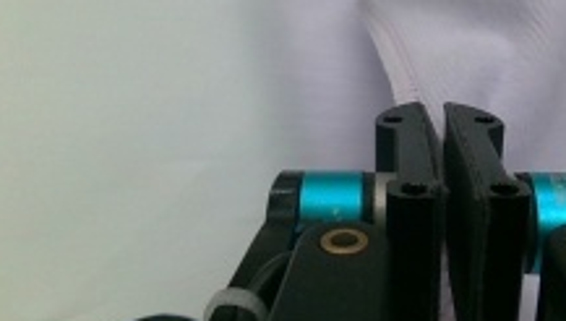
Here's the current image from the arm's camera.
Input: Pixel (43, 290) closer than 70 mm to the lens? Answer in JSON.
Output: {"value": false}
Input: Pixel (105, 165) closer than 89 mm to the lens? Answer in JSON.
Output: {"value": false}
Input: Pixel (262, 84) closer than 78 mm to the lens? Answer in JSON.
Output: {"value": false}
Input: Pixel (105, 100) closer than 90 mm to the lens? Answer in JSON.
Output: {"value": false}
